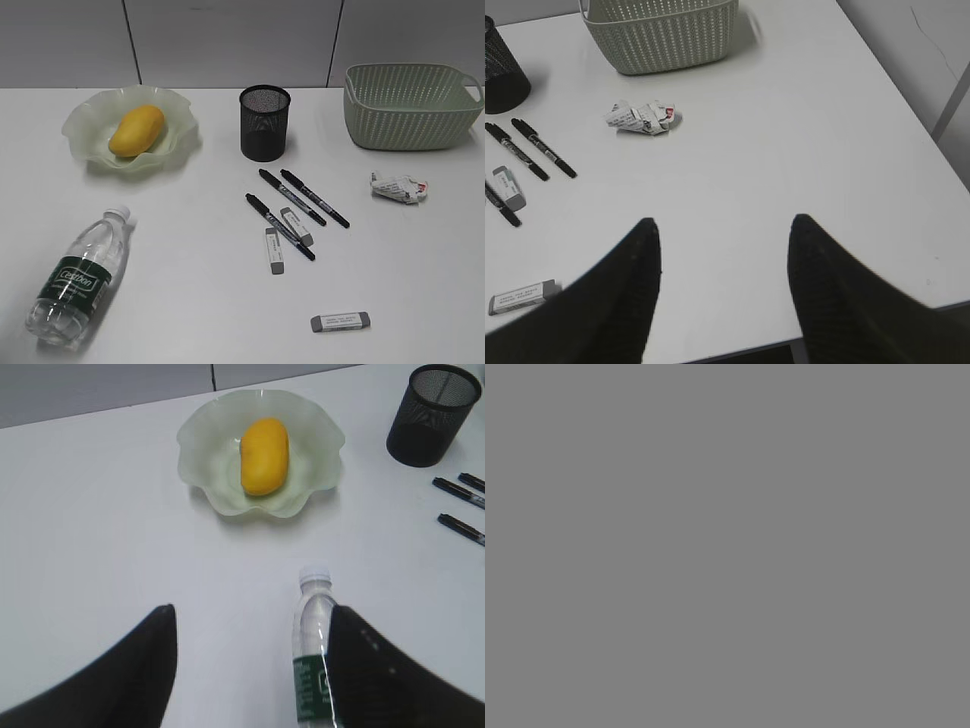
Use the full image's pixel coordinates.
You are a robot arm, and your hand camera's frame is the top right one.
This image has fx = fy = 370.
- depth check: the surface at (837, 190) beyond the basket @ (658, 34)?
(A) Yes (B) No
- B
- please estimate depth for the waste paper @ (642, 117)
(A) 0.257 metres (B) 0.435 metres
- B
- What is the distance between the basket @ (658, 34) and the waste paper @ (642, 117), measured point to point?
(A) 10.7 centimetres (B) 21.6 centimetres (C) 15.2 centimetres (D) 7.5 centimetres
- A
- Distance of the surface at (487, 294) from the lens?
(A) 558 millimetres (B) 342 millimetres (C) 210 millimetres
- B
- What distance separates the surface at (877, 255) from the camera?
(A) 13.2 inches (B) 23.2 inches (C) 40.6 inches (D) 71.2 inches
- A
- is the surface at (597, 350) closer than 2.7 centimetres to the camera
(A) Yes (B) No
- B
